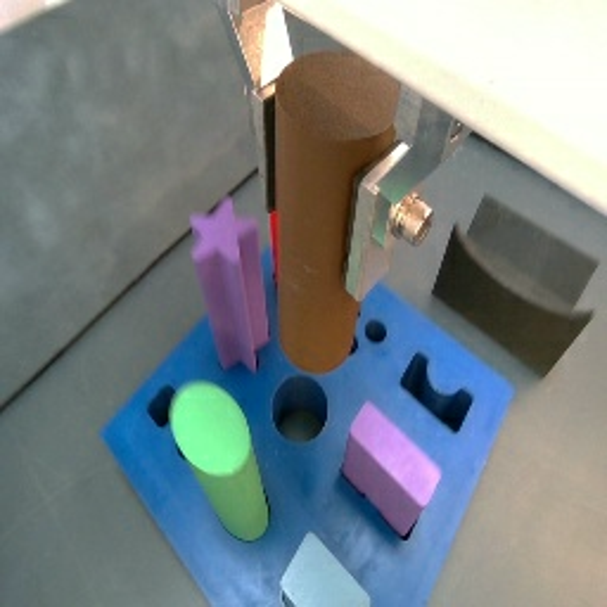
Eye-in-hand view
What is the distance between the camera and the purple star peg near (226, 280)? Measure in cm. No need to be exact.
24
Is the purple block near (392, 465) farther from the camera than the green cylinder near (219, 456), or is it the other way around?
purple block
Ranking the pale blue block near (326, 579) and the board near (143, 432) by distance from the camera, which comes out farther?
board
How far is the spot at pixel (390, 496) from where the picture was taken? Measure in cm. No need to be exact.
23
